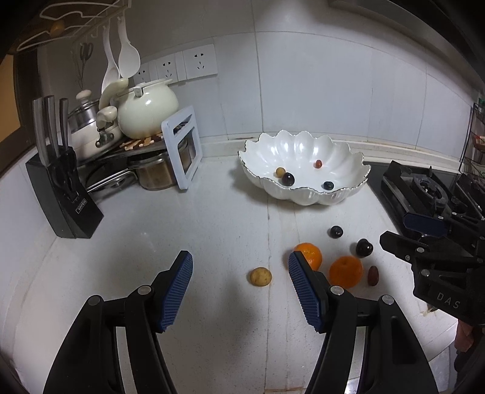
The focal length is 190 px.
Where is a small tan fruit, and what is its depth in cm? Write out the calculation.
Pixel: (261, 276)
Endpoints: (248, 277), (272, 277)
Apparent size = 272 − 248 = 24 px
Real size ≈ 3.0 cm
Depth = focal length × real size / apparent size = 190 × 3.0 / 24 = 23.8 cm
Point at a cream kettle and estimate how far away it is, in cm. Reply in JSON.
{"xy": [148, 106], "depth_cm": 32.5}
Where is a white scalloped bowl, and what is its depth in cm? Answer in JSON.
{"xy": [299, 148], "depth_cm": 46.9}
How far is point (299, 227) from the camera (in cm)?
30.6
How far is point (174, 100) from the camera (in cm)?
37.7
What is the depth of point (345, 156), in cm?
40.0
